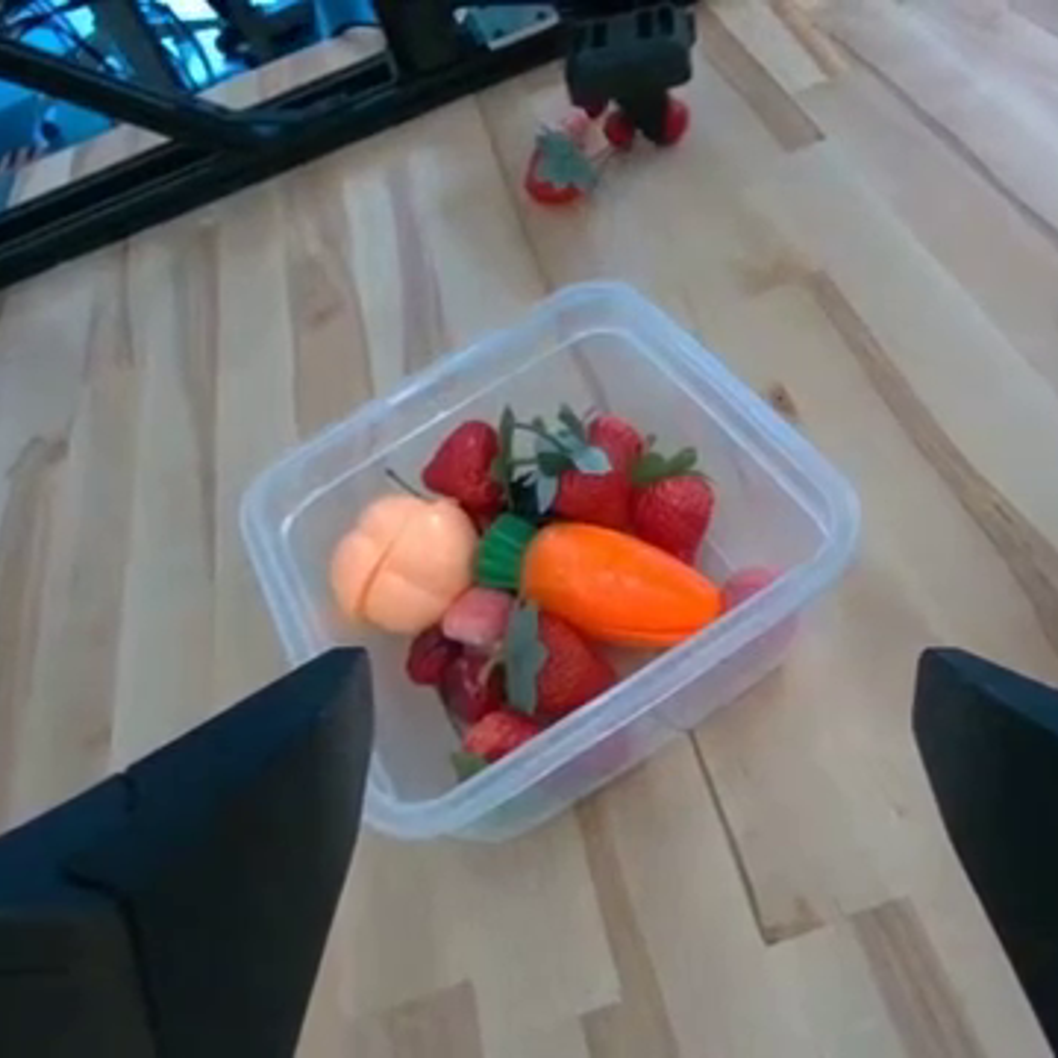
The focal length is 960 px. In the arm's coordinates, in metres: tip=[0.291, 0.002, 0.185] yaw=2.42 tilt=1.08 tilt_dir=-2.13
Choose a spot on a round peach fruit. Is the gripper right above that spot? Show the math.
Round peach fruit: pixel (404, 553)
Where the gripper would land: (835, 1048)
Error right in the image ≈ -0.120 m
Error up in the image ≈ 0.156 m
Image right, in the arm's axes = (cos(yaw), sin(yaw)) = (cos(2.42), sin(2.42)) = (-0.751, 0.661)
Image up, in the arm's axes = (-sin(yaw), cos(yaw)) = (-0.661, -0.751)
Move = error right × image right + error up × image up = -0.120 × (-0.751, 0.661) + 0.156 × (-0.661, -0.751) = (-0.013, -0.196) m
Target = tip + move = (0.291, 0.002) + (-0.013, -0.196) = (0.278, -0.194) m
Distance to move = √((-0.013)² + (-0.196)²) = 0.196 m
Lined up (within 0.02 m)? 0.196 ≥ 0.02, so no
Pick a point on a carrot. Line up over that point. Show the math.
Carrot: pixel (589, 571)
Where the gripper would land: (835, 1048)
Error right in the image ≈ -0.054 m
Error up in the image ≈ 0.140 m
Image right, in the arm's axes = (cos(yaw), sin(yaw)) = (cos(2.42), sin(2.42)) = (-0.751, 0.661)
Image up, in the arm's axes = (-sin(yaw), cos(yaw)) = (-0.661, -0.751)
Move = error right × image right + error up × image up = -0.054 × (-0.751, 0.661) + 0.140 × (-0.661, -0.751) = (-0.052, -0.141) m
Target = tip + move = (0.291, 0.002) + (-0.052, -0.141) = (0.239, -0.139) m
Distance to move = √((-0.052)² + (-0.141)²) = 0.150 m
Lined up before the move (within 0.02 m)? 0.150 ≥ 0.02, so no
